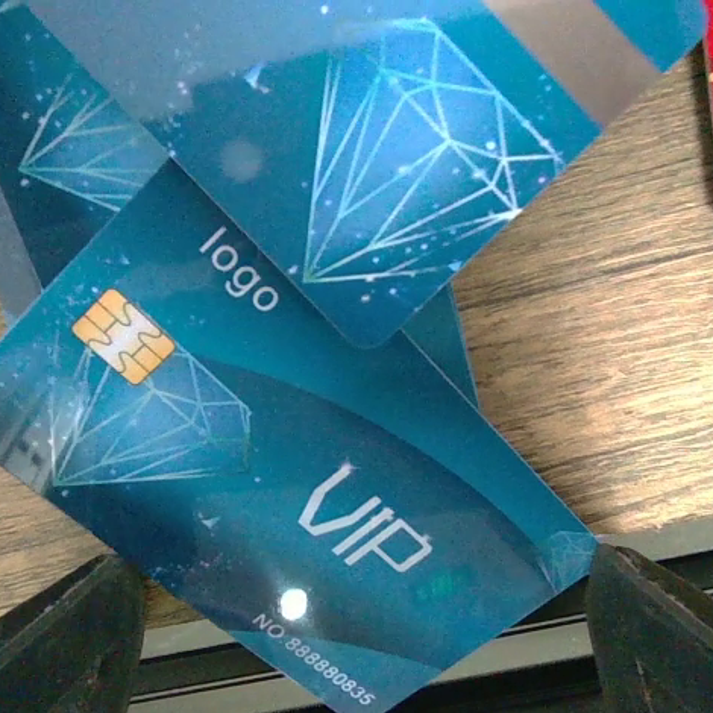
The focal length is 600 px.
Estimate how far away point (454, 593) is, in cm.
9.1
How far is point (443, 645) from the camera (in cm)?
9.4
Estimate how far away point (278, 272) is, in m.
0.074
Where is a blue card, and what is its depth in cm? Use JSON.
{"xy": [307, 484], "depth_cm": 8.5}
